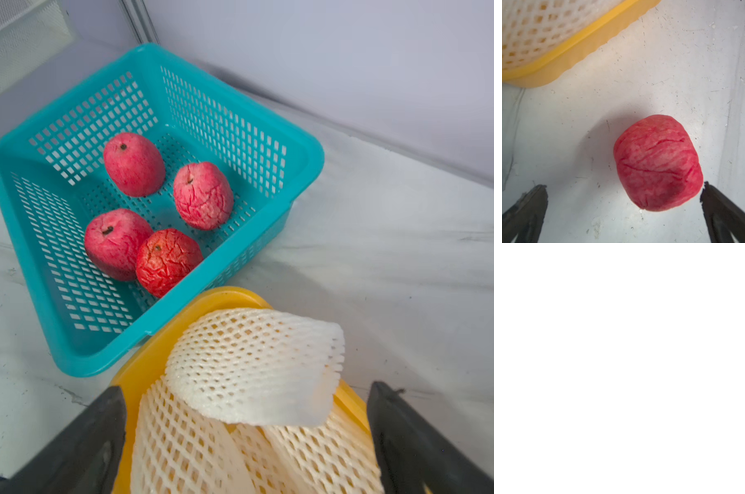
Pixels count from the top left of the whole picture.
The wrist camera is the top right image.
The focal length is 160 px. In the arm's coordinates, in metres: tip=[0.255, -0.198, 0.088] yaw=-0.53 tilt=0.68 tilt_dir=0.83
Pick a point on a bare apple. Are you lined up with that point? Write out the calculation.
Bare apple: at (657, 163)
Spot straight below the gripper: (622, 183)
Error right in the picture ≈ 0.023 m
Error up in the picture ≈ 0.015 m
Picture right, in the arm's axes = (cos(yaw), sin(yaw)) = (cos(-0.53), sin(-0.53)) = (0.863, -0.506)
Picture up, in the arm's axes = (-sin(yaw), cos(yaw)) = (0.506, 0.863)
Move = error right × picture right + error up × picture up = 0.023 × (0.863, -0.506) + 0.015 × (0.506, 0.863) = (0.027, 0.001) m
New position = tip + move = (0.255, -0.198) + (0.027, 0.001) = (0.282, -0.197) m
Length of the move = √(0.027² + 0.001²) = 0.027 m
Lined up (within 0.02 m)? 0.027 ≥ 0.02, so no
